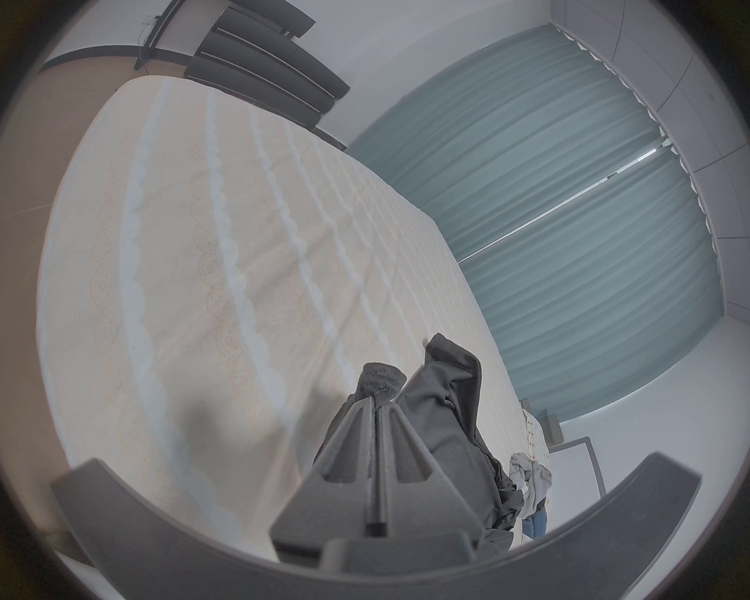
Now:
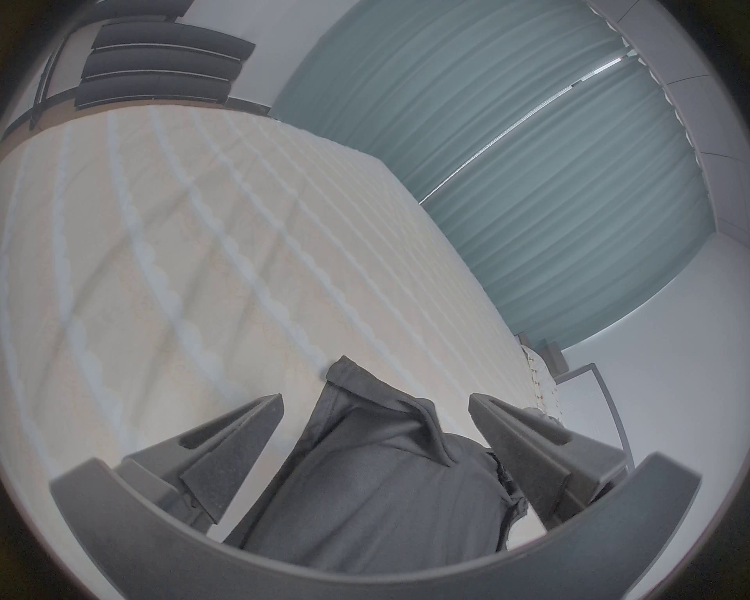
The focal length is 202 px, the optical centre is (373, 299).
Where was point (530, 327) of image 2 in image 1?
[533, 396]
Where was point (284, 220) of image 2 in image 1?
[394, 258]
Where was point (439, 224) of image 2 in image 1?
[468, 286]
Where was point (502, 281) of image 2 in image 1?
[515, 348]
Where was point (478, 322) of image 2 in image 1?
[491, 371]
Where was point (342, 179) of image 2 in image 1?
[414, 236]
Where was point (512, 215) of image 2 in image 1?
[533, 290]
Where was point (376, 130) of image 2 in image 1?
[431, 194]
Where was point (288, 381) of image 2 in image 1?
[402, 346]
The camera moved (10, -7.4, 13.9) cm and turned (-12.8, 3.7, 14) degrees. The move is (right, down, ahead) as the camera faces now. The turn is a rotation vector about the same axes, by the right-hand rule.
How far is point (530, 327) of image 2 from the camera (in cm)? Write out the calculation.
In image 1: (533, 396)
Lens distortion: too large to triangulate
Estimated depth ≈ 137.9 cm
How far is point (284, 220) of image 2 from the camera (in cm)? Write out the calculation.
In image 1: (394, 258)
Lens distortion: too large to triangulate
Estimated depth ≈ 24.1 cm
